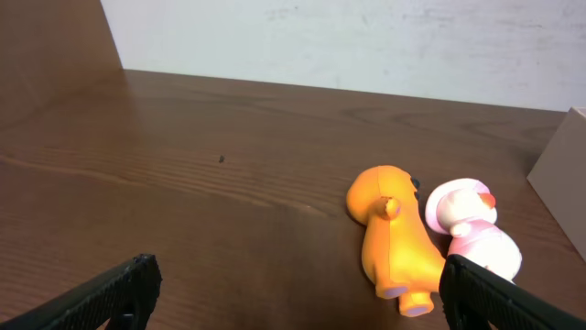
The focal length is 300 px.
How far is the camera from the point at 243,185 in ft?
1.197

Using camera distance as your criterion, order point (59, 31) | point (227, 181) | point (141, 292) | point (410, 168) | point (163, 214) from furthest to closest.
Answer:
1. point (59, 31)
2. point (410, 168)
3. point (227, 181)
4. point (163, 214)
5. point (141, 292)

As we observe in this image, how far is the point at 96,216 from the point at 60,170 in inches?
4.72

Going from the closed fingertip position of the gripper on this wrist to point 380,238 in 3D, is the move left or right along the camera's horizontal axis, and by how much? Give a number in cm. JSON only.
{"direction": "right", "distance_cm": 7.0}

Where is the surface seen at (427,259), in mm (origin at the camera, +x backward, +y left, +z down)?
(-224, -99, 71)

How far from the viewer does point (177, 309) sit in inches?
9.47

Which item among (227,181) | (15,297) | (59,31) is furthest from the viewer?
(59,31)

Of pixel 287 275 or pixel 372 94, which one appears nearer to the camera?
pixel 287 275

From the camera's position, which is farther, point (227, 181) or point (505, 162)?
point (505, 162)

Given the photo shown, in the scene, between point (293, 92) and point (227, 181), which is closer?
point (227, 181)

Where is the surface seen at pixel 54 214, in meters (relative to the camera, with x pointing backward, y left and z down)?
(-0.321, 0.263, 0.053)

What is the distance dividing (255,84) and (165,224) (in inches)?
15.19

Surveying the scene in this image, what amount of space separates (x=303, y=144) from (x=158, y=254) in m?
0.241

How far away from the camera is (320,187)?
364mm

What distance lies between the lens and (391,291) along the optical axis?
22.3 cm

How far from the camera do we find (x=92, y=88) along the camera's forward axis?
592mm

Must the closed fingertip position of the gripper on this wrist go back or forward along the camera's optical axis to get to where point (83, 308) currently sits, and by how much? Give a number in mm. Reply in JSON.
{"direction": "back", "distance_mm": 28}

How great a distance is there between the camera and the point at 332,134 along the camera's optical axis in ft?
1.524

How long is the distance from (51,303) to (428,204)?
30.5 centimetres

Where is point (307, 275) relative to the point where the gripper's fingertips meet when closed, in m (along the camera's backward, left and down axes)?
(-0.173, -0.011, 0.065)

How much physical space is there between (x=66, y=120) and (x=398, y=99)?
0.585 m

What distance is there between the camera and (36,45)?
0.497 meters

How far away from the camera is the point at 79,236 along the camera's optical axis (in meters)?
0.297

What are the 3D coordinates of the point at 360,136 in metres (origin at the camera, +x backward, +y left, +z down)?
(-0.461, -0.100, -0.046)

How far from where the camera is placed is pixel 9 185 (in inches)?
14.08

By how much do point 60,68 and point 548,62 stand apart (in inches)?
34.07

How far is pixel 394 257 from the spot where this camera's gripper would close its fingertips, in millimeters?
155
